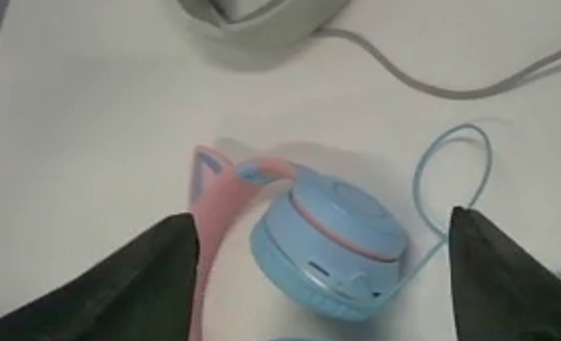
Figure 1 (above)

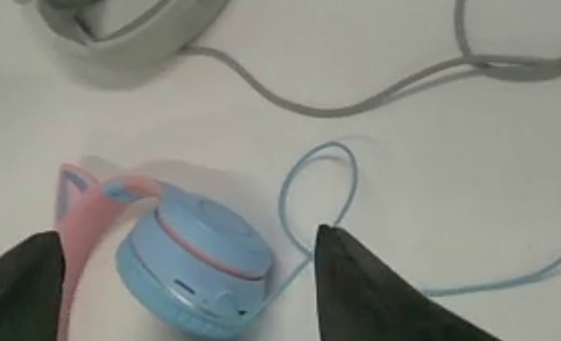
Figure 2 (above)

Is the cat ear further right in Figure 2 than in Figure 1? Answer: No
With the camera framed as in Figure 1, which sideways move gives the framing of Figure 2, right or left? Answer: Right
